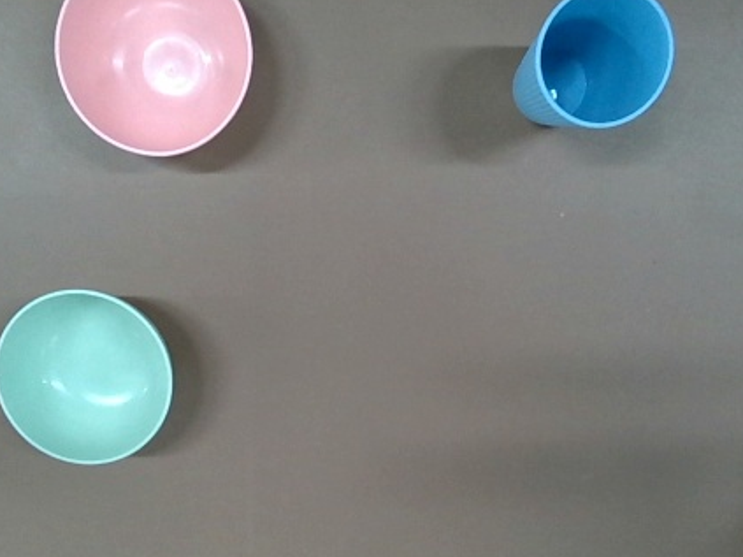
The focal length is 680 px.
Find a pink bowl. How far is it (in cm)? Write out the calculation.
Position in the image: (155, 55)
Opposite edges: (55, 50), (252, 50)
Size in the image = 252 - 55 = 197 px
True size ≈ 13.6 cm
Distance = focal length * true size / size in the image = 680 * 13.6 / 197 = 46.9 cm
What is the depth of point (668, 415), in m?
0.56
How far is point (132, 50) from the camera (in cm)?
50.0
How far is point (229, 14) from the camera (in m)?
0.47
